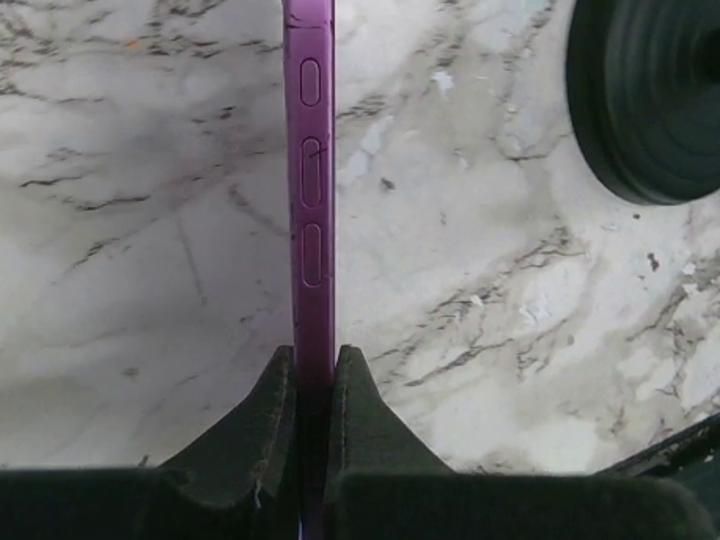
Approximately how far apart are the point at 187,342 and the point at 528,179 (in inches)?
5.16

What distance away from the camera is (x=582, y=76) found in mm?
217

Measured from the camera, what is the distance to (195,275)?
0.173 m

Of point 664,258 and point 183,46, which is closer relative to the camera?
point 183,46

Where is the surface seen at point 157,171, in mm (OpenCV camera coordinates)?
(-53, -26, 162)

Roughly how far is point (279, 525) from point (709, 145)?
233 millimetres

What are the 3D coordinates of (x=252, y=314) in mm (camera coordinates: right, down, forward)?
(-32, 13, 183)

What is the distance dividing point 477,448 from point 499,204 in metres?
0.094

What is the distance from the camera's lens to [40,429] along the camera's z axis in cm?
16.1

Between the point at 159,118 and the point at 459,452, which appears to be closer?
the point at 159,118

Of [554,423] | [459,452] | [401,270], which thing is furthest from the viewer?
[554,423]

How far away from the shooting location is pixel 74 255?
15.6 cm

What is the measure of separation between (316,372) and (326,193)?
0.110 ft

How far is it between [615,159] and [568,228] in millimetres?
30

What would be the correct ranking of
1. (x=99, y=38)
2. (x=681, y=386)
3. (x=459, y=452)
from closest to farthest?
(x=99, y=38) → (x=459, y=452) → (x=681, y=386)

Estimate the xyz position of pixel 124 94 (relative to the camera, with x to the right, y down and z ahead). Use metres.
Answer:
(-0.059, -0.044, 0.155)

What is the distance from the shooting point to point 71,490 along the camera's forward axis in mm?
32

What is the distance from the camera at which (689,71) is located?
22.5cm

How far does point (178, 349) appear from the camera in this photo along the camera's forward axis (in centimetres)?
17.4

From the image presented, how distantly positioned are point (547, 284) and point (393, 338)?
7.0 centimetres

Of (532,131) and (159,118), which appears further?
(532,131)

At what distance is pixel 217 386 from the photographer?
182mm

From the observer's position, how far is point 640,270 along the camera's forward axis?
0.861 ft
